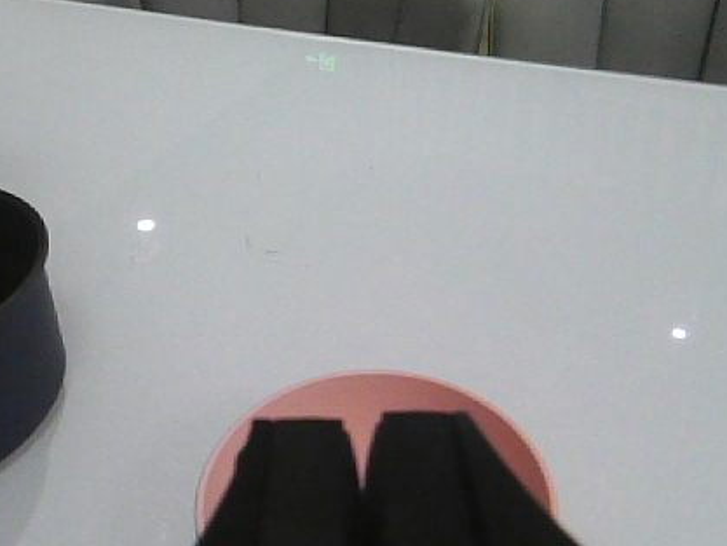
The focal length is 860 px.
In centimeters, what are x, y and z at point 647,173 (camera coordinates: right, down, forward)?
(21.4, -7.5, 65.4)

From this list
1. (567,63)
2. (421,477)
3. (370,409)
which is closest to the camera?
(421,477)

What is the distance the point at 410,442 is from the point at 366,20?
3.692 feet

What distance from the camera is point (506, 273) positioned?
0.55 m

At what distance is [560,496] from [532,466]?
5.7 cm

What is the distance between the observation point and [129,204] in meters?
0.62

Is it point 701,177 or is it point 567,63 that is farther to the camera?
point 567,63

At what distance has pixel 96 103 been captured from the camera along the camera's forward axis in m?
0.77

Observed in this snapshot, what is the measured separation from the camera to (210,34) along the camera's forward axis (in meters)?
0.92

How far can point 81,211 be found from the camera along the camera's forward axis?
1.998 ft

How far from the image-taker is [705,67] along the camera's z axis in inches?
41.53

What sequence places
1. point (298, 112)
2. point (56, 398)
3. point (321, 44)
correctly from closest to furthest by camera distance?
point (56, 398), point (298, 112), point (321, 44)

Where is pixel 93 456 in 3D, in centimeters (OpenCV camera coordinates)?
(-13.1, 8.9, 41.7)

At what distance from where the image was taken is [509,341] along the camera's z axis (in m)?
0.49

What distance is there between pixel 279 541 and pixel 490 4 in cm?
101.3

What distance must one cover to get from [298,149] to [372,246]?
157mm

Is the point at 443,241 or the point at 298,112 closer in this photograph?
the point at 443,241

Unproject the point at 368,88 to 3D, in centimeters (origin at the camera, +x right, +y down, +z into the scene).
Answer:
(0.5, -17.2, 79.4)

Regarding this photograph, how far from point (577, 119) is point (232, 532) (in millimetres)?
694

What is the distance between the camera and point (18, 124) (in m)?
0.73

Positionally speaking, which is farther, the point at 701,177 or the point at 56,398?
the point at 701,177

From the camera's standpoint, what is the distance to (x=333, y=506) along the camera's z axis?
0.295ft

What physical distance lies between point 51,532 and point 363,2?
932 millimetres
